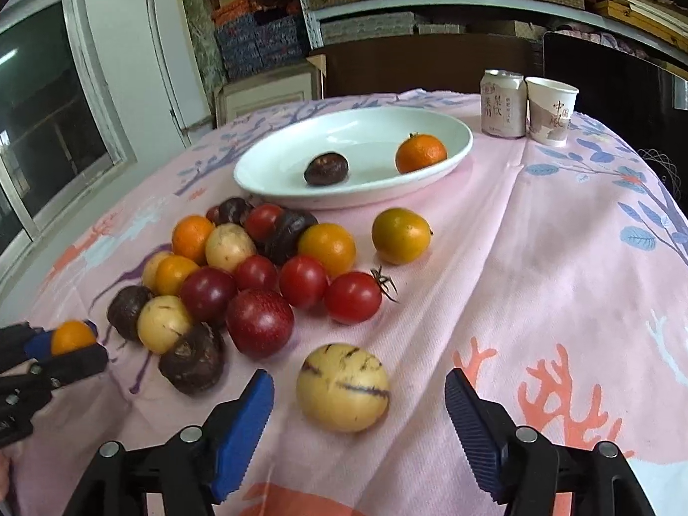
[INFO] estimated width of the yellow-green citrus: 4cm
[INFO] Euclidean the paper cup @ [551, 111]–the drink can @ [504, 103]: 6cm
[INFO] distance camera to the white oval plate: 37cm
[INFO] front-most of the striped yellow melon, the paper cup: The striped yellow melon
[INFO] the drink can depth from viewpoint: 30cm
